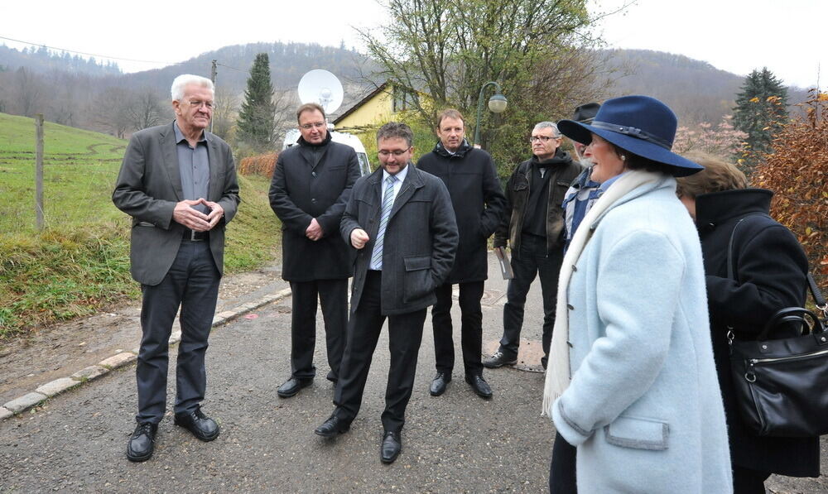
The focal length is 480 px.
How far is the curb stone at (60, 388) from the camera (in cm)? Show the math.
Opposite edges: (35, 390), (80, 381)
Real span ≈ 34.4 cm
Span in the image = √((80 - 35)² + (390 - 381)²) = 46 px
Depth = focal length × real span / span in the image = 480 × 34.4 / 46 = 359.0 cm
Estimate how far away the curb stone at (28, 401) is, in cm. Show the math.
Opposite edges: (9, 409), (43, 394)
Real span ≈ 25.7 cm
Span in the image = √((43 - 9)² + (409 - 394)²) = 37 px
Depth = focal length × real span / span in the image = 480 × 25.7 / 37 = 333.4 cm
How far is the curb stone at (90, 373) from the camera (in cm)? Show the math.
Opposite edges: (73, 379), (104, 367)
Real span ≈ 26.1 cm
Span in the image = √((104 - 73)² + (379 - 367)²) = 33 px
Depth = focal length × real span / span in the image = 480 × 26.1 / 33 = 379.6 cm
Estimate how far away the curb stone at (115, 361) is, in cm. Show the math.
Opposite edges: (102, 366), (136, 354)
Real span ≈ 30.2 cm
Span in the image = √((136 - 102)² + (366 - 354)²) = 36 px
Depth = focal length × real span / span in the image = 480 × 30.2 / 36 = 402.7 cm
